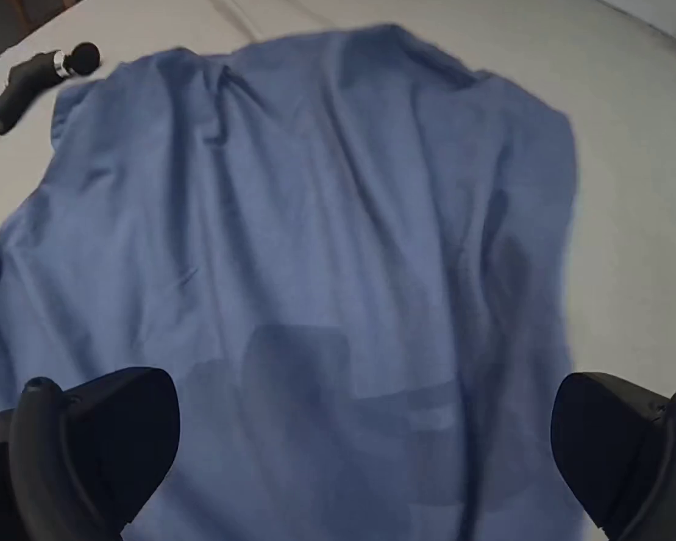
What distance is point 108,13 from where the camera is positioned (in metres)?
0.447

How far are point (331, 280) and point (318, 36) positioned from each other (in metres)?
0.231

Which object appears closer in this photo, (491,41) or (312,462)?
(312,462)

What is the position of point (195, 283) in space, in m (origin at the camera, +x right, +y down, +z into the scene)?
(-0.088, 0.010, 0.206)

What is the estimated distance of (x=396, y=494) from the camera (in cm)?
15.3

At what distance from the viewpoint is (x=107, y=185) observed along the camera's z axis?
23.1 cm

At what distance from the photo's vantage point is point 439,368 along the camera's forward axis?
0.183 m

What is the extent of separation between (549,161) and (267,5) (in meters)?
0.464

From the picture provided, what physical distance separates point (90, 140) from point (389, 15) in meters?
0.435

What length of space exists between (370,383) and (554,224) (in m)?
0.183

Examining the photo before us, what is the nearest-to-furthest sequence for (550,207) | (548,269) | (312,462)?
(312,462) < (548,269) < (550,207)

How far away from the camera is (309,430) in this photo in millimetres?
168

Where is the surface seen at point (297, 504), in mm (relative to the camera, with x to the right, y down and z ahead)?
(-22, 117, 150)

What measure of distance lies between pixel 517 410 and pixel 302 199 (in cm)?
19.2

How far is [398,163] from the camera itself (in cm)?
24.5

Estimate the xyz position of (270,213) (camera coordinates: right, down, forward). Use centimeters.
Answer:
(-4.6, -3.8, 23.1)

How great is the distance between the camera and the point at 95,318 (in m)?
0.192

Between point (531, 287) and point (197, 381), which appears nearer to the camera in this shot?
point (197, 381)

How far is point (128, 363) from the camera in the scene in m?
0.182

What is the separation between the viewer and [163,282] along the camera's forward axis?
8.11 inches

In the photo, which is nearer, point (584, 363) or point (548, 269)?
point (584, 363)

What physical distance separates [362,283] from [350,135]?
0.111 metres

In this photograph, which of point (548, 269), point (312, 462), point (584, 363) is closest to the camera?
point (312, 462)
